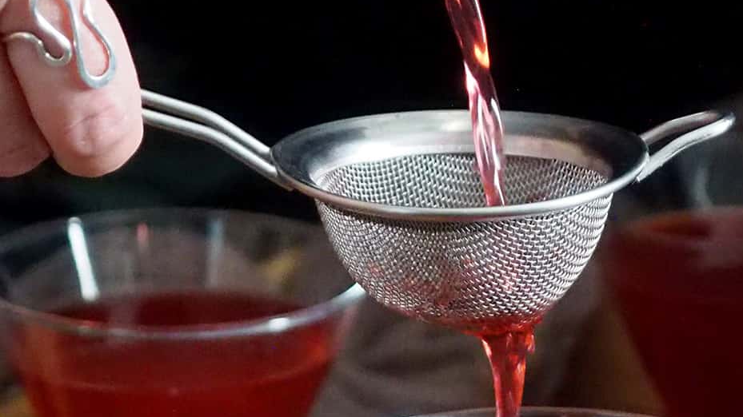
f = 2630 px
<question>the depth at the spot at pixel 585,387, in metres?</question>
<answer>~0.737 m.</answer>
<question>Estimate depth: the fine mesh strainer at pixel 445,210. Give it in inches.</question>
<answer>~20.0 in.</answer>
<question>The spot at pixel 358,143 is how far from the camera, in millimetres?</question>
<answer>~548 mm.</answer>
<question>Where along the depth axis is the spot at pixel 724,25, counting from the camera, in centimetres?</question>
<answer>~69.8 cm.</answer>
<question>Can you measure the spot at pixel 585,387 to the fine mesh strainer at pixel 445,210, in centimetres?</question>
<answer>~23.6 cm.</answer>
